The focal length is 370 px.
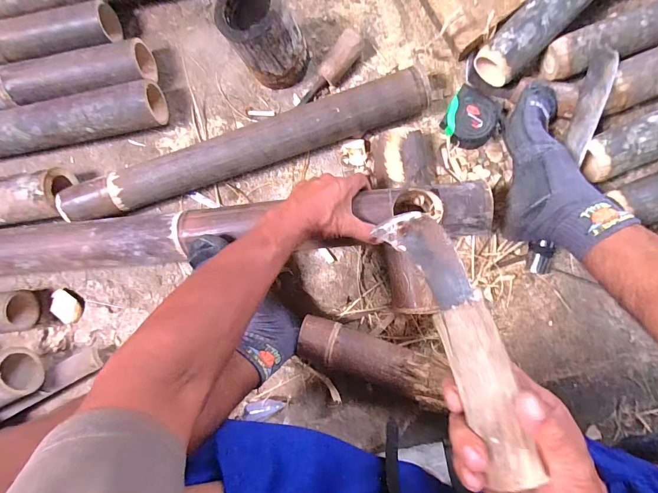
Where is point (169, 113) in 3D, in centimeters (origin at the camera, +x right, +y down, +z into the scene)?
(-27.7, -23.2, 63.9)

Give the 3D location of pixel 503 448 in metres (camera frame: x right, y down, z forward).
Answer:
(0.118, 0.137, 0.248)

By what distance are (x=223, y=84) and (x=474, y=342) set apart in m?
0.588

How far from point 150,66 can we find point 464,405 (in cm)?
69.7

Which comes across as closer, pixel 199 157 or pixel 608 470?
pixel 608 470

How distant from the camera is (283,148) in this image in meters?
0.569

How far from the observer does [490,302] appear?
1.906 feet

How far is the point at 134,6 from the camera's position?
25.90 inches

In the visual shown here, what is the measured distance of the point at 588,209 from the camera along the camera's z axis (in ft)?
1.493

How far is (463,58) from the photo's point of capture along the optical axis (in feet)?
1.912

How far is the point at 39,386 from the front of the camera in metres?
0.618

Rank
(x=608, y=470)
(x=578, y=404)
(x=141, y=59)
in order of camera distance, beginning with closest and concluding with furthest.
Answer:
(x=608, y=470)
(x=578, y=404)
(x=141, y=59)

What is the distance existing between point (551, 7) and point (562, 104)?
0.133 meters

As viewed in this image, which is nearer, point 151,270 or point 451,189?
point 451,189

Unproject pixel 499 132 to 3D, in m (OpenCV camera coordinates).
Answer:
(0.271, -0.181, 0.582)

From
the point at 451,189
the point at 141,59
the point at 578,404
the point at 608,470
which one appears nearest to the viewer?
the point at 608,470

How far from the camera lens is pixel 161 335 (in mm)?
279

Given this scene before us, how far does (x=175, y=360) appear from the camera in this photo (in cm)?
27.6

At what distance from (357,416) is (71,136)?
66.7 cm

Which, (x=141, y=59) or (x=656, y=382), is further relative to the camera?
(x=141, y=59)

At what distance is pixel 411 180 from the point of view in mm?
547

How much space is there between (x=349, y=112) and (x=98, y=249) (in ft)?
1.401

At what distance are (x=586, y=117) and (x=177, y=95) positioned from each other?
0.647 meters
